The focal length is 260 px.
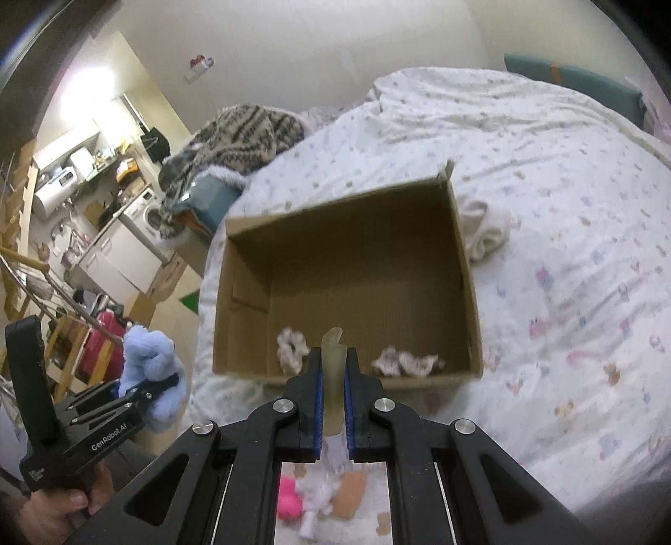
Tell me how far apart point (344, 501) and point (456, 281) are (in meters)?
0.273

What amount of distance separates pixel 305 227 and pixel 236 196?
0.549 meters

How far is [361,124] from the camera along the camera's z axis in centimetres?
82.4

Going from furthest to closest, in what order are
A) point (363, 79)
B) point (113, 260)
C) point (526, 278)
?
point (113, 260), point (363, 79), point (526, 278)

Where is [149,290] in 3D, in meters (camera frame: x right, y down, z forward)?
(-1.973, -0.003, 2.264)

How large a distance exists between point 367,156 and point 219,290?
65.8 centimetres

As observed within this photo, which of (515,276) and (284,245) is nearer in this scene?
(515,276)

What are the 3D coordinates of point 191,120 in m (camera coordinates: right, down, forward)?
(-1.008, -1.205, 1.327)

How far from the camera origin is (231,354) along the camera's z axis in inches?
12.04

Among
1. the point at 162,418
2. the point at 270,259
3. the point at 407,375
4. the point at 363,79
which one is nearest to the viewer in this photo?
the point at 162,418

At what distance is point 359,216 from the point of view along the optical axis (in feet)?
0.936

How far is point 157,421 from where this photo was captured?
16.0 centimetres

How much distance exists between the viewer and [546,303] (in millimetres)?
236

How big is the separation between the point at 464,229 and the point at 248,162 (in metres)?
0.710

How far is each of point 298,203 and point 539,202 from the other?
1.798 ft

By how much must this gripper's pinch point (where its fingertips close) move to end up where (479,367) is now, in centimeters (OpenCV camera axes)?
(11.1, 2.3, 4.0)

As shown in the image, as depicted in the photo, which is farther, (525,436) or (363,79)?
(363,79)

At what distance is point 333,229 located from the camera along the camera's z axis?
12.38 inches

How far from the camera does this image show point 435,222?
0.922 feet

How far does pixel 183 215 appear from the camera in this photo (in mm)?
555

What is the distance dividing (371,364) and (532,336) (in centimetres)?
19.7

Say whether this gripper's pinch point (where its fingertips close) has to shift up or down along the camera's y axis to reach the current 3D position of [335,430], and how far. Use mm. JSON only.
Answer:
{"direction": "down", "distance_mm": 35}

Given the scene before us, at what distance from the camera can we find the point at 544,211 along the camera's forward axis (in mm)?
296

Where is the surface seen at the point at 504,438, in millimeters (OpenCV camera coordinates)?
(158, 137, 171)

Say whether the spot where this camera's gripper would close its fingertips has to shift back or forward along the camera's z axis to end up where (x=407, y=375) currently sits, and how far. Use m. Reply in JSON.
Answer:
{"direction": "forward", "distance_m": 0.111}

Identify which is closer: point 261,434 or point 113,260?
point 261,434

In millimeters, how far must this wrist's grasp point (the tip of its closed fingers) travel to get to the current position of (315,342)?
214
